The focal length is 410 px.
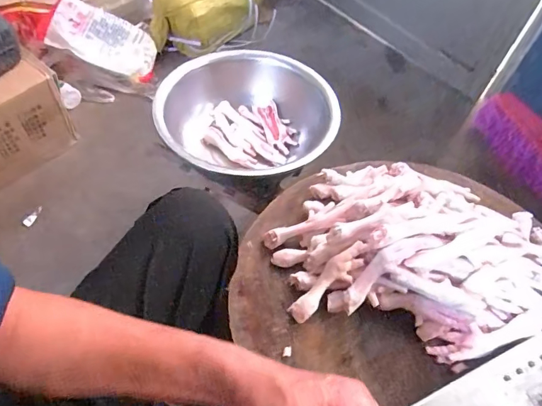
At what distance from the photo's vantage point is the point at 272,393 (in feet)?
0.92

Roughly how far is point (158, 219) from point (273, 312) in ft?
0.64

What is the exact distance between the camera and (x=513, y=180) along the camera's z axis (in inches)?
44.73

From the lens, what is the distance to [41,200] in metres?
0.95

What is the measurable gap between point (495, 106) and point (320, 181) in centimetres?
81.8

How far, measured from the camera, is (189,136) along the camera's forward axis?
785mm

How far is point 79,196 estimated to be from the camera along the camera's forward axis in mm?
960

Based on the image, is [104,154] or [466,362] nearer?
[466,362]

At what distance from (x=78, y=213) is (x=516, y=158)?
1.11 m

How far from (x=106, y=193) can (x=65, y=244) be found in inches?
5.89

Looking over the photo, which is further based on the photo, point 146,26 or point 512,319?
point 146,26

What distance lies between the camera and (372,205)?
0.56m

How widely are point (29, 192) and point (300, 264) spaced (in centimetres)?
73.7

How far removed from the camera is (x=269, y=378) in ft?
0.95

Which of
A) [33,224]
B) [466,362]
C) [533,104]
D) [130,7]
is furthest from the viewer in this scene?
[130,7]

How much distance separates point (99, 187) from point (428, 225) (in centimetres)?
75.0

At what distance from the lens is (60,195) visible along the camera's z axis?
0.96 m

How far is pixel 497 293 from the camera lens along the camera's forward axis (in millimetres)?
510

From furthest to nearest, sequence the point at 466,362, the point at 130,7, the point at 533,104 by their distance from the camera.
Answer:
the point at 130,7 → the point at 533,104 → the point at 466,362

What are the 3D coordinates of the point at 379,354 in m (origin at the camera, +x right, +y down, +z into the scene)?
(0.130, 0.182, 0.509)

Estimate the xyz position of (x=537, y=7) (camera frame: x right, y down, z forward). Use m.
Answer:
(0.648, -0.479, 1.067)

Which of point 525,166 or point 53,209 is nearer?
point 53,209

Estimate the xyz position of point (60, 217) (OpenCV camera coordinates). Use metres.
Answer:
(-0.504, 0.034, 0.949)
